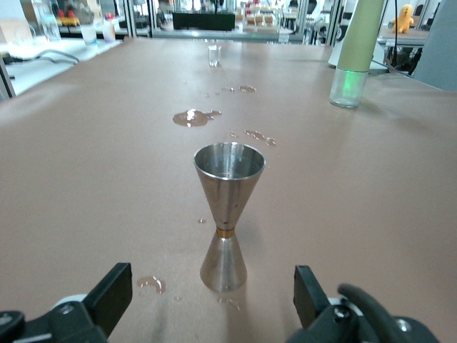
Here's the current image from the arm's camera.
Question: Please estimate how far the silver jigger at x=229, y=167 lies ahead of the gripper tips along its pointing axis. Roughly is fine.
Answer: 5 centimeters

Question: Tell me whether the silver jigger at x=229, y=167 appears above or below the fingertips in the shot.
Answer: above

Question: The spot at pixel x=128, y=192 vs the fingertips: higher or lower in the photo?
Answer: higher

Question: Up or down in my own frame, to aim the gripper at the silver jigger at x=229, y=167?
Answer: up

